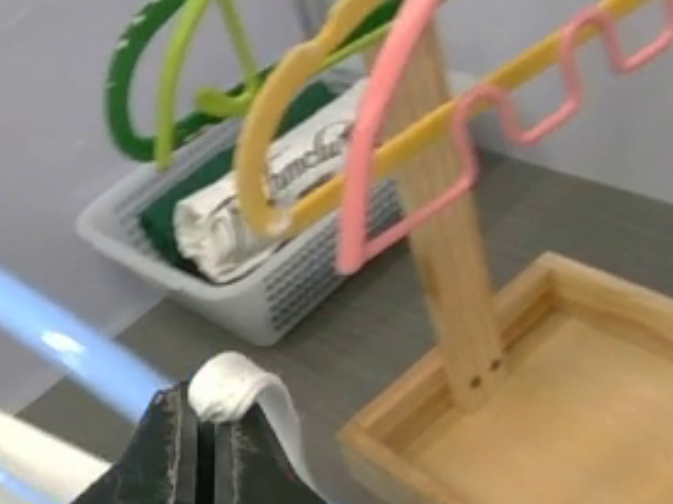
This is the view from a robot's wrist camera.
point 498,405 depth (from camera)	733 millimetres
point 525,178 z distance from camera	953 millimetres
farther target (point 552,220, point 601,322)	point 552,220
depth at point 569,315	781 millimetres
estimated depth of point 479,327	701 millimetres
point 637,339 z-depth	743 millimetres
